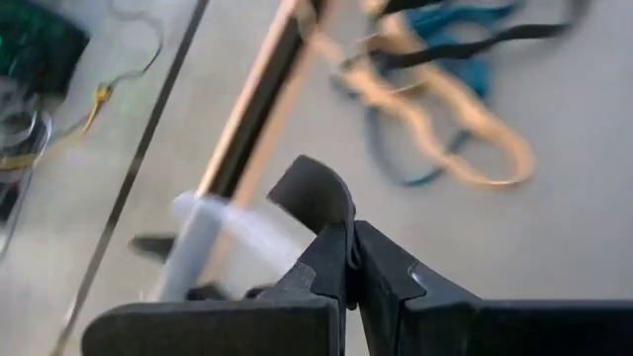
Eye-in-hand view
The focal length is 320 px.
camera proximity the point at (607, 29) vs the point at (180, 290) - The point at (607, 29).
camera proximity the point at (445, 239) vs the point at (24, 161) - The point at (445, 239).
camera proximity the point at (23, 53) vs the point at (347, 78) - The point at (347, 78).
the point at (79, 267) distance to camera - 176cm.
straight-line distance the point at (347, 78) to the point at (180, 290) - 25cm.
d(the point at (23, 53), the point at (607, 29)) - 262cm.
